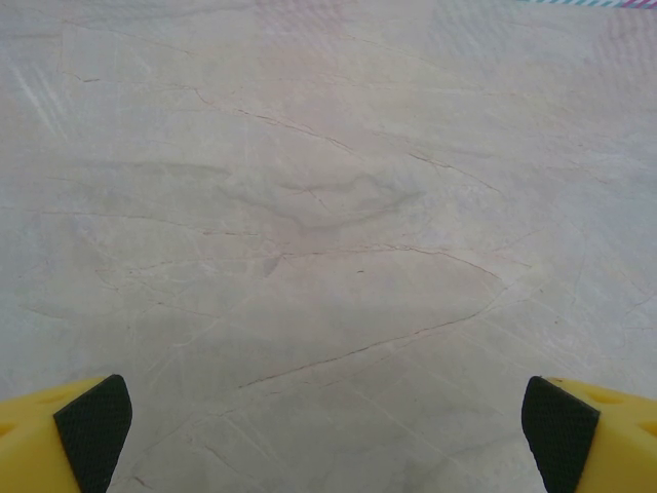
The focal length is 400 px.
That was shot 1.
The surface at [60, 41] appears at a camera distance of 273 millimetres.
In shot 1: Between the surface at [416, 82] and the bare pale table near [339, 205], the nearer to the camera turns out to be the bare pale table near [339, 205].
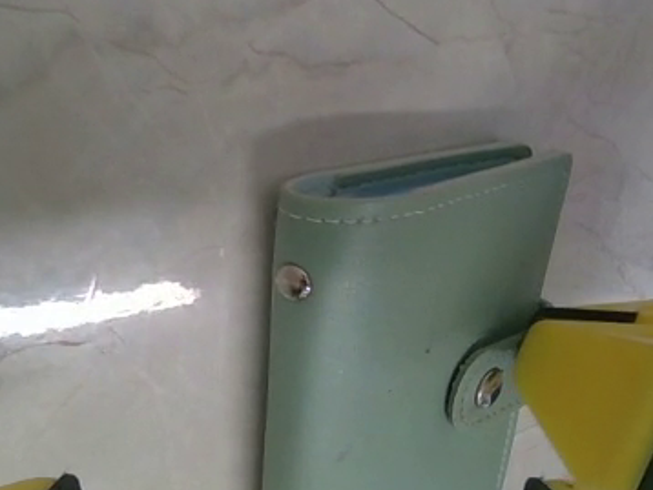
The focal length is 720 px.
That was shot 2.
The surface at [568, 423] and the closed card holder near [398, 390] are 33 millimetres apart.
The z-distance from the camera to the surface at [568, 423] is 141 millimetres.
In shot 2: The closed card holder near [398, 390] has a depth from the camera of 143 millimetres.
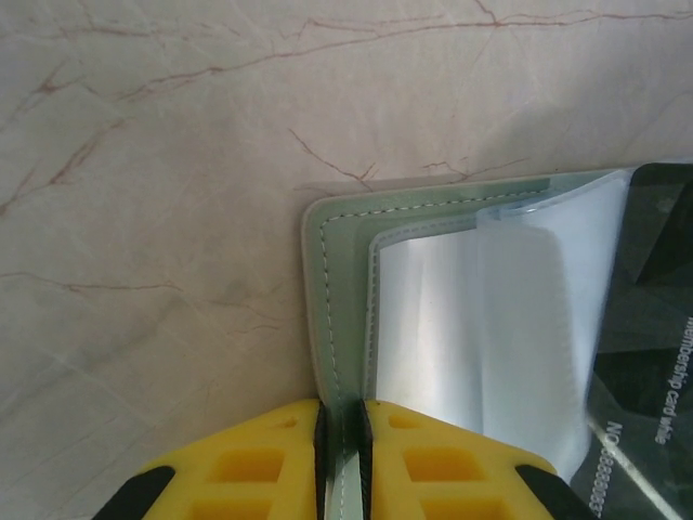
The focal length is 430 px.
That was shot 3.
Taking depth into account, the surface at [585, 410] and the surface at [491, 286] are 61 millimetres apart.
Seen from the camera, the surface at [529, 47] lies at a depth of 85 millimetres.
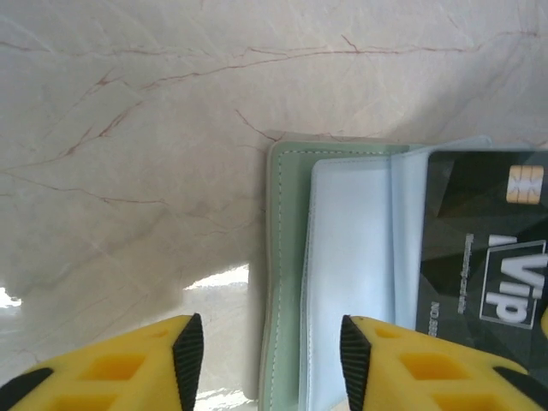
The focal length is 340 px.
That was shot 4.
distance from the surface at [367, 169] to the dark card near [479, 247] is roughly 46 millimetres
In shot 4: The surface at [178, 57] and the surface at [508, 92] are 142 millimetres apart.
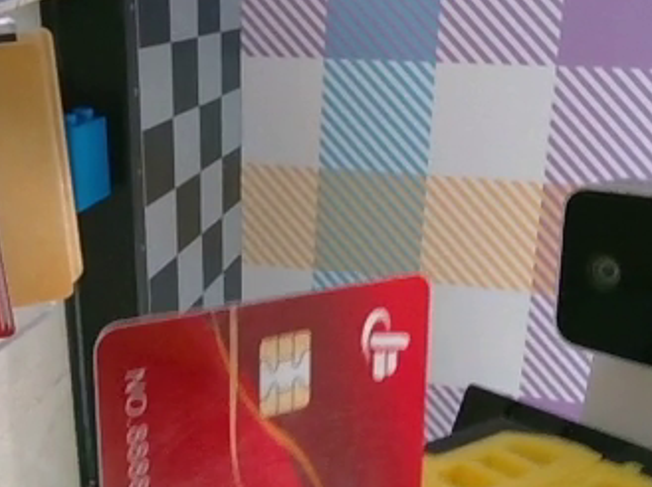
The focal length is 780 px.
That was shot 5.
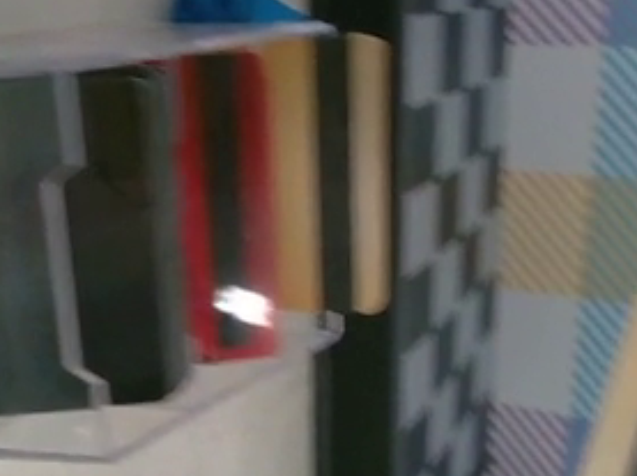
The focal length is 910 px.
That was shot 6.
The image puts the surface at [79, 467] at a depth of 289 millimetres.
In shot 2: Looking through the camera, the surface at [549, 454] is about 248 millimetres away.
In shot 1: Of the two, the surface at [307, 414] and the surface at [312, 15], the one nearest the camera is the surface at [307, 414].
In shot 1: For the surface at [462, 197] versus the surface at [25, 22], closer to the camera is the surface at [462, 197].
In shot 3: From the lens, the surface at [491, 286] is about 121 millimetres away.
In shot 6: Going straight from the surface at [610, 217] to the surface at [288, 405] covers 323 millimetres.
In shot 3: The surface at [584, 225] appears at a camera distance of 126 millimetres.
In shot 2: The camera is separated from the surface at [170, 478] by 136 millimetres.
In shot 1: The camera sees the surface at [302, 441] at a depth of 134 millimetres.
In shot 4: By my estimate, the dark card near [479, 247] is 113 millimetres from the camera.
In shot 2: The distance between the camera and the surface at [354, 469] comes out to 144 millimetres.
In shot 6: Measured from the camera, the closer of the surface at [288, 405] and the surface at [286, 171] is the surface at [286, 171].
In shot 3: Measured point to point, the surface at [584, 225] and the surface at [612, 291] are 30 millimetres apart.
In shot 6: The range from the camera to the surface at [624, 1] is 618 millimetres.
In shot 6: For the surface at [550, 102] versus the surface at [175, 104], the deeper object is the surface at [550, 102].
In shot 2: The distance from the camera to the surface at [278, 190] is 129 millimetres.
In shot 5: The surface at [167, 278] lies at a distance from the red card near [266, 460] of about 342 millimetres.
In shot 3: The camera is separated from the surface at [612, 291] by 139 millimetres.
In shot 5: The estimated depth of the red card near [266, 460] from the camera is 98 millimetres.
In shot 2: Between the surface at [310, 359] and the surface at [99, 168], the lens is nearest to the surface at [99, 168].
